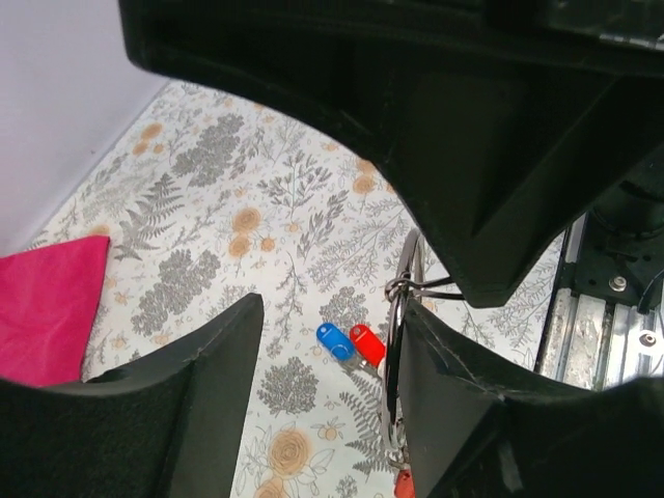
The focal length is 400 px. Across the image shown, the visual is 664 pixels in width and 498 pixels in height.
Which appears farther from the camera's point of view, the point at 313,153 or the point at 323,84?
the point at 313,153

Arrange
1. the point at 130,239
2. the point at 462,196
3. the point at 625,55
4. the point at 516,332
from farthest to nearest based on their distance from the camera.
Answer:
the point at 130,239, the point at 516,332, the point at 462,196, the point at 625,55

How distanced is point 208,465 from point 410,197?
74 mm

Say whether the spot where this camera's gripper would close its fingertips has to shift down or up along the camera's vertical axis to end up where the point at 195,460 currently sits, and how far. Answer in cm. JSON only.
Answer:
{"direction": "down", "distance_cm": 2.3}

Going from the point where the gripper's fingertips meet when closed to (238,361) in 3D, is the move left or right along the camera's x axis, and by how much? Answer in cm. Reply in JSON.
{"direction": "left", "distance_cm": 2.4}

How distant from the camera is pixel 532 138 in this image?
3.24 inches

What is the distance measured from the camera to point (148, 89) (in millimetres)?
765

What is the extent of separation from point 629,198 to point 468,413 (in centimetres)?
38.1

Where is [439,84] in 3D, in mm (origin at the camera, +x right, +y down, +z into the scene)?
(18, -30, 70)

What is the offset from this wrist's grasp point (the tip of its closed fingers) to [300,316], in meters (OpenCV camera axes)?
(-0.034, 0.050, 0.294)

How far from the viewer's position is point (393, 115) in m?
0.071

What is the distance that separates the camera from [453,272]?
110mm

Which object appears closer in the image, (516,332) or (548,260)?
(516,332)

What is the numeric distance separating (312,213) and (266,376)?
0.208 meters

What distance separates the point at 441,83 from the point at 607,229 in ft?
1.366

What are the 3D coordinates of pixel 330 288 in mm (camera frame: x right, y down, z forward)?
(-4, 38, 453)

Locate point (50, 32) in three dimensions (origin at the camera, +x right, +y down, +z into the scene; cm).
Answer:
(-42.7, -33.4, 60.0)

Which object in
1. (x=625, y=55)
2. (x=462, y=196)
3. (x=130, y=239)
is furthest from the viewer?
(x=130, y=239)

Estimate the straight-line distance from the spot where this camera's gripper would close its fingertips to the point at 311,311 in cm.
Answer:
29.9

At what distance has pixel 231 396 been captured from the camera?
0.357ft

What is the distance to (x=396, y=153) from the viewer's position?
0.254 feet

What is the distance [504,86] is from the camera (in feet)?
0.245

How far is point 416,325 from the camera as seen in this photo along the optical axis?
4.48 inches

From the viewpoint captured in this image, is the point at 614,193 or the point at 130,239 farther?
the point at 130,239

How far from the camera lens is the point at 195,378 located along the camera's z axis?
0.080 m

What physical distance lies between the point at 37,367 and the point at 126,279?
13.8 cm

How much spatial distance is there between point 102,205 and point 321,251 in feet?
1.240
